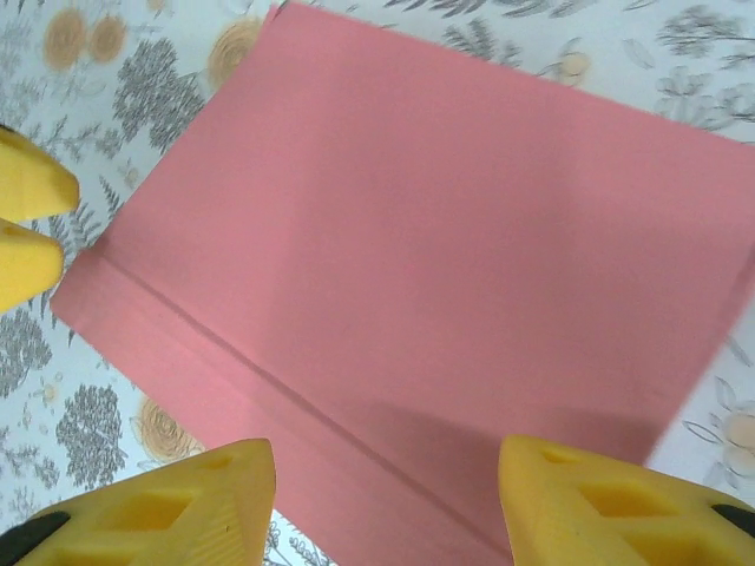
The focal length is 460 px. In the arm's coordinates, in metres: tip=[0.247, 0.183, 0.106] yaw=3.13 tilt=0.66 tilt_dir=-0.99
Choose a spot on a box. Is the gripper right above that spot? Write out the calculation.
Box: at (448, 236)
Where the gripper would land: (430, 427)
Gap right in the image ≈ 0.002 m
Gap up in the image ≈ 0.053 m
Image right, in the arm's axes = (cos(yaw), sin(yaw)) = (cos(3.13), sin(3.13)) = (-1.000, 0.012)
Image up, in the arm's axes = (-sin(yaw), cos(yaw)) = (-0.012, -1.000)
Move = gap right × image right + gap up × image up = 0.002 × (-1.000, 0.012) + 0.053 × (-0.012, -1.000) = (-0.003, -0.053) m
New position = tip + move = (0.247, 0.183) + (-0.003, -0.053) = (0.244, 0.130) m
Distance to move = √((-0.003)² + (-0.053)²) = 0.053 m
Lined up (within 0.02 m)? 0.053 ≥ 0.02, so no
